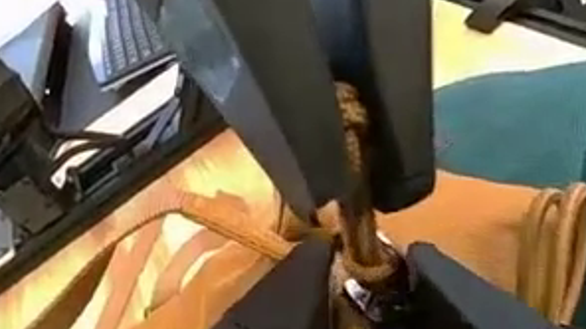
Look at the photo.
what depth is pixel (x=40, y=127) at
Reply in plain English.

Roughly 19.9 inches.

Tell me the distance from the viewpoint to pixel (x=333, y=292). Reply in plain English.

3.8 inches, roughly.

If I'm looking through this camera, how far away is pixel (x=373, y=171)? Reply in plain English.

Around 3.5 inches.

